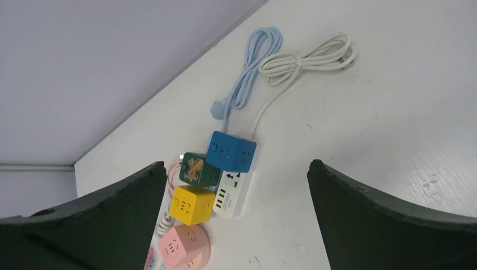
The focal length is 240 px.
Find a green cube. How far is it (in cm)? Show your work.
Pixel: (199, 174)
Opposite edges: (181, 166), (220, 174)
Apparent span = √((220 − 181)² + (174 − 166)²) = 40 px
Real span ≈ 7.8 cm
Distance = focal length × real span / apparent span = 240 × 7.8 / 40 = 46.8 cm
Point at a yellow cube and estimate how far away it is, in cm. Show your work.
Pixel: (193, 198)
Opposite edges: (171, 202), (211, 209)
Apparent span = √((211 − 171)² + (209 − 202)²) = 41 px
Real span ≈ 7.9 cm
Distance = focal length × real span / apparent span = 240 × 7.9 / 41 = 46.2 cm
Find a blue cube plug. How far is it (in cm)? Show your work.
Pixel: (230, 151)
Opposite edges: (208, 147), (251, 159)
Apparent span = √((251 − 208)² + (159 − 147)²) = 45 px
Real span ≈ 8.0 cm
Distance = focal length × real span / apparent span = 240 × 8.0 / 45 = 42.7 cm
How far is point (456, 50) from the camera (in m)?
0.339
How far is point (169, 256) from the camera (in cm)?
45.5
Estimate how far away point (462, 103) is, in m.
0.328
